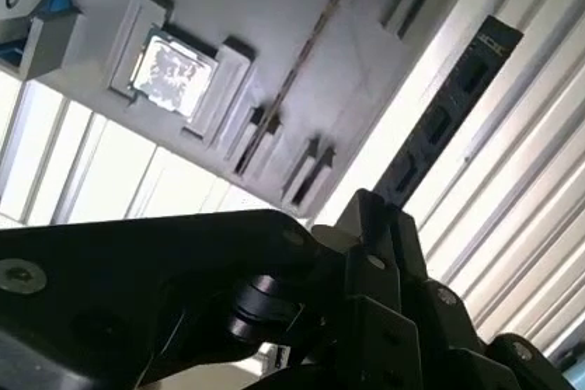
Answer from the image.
Please, the length of the ram?
Maybe 5.4 cm.

which one closer to camera, the ram or the thin brownish strip?
The ram, it seems.

